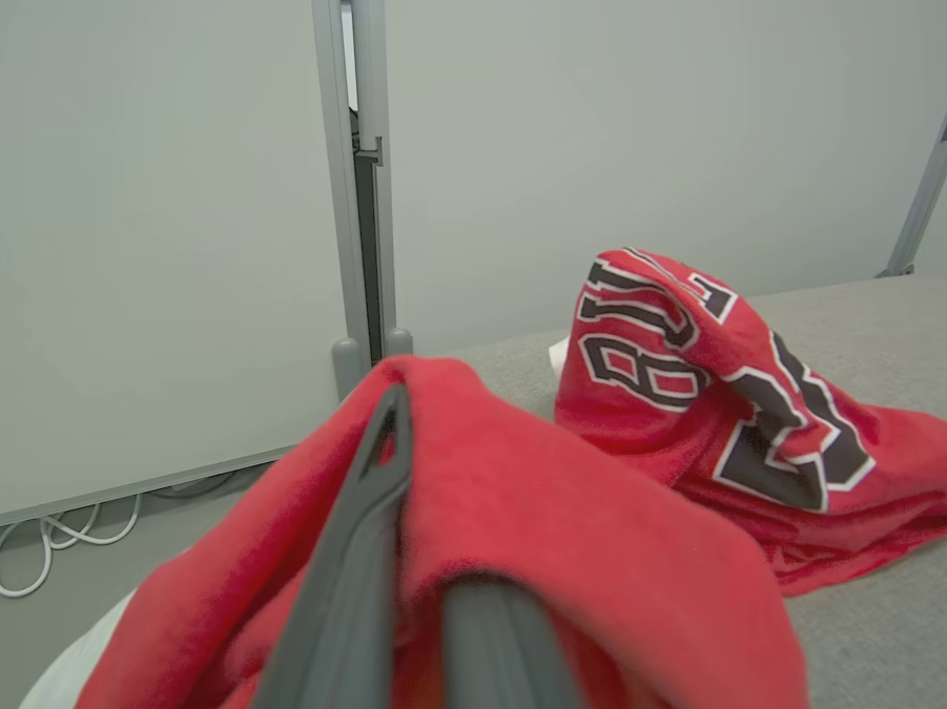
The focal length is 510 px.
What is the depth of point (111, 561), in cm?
70.0
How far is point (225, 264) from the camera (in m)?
0.622
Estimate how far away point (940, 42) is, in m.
0.824
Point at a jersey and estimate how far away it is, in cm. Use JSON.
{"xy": [699, 368], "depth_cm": 20.2}
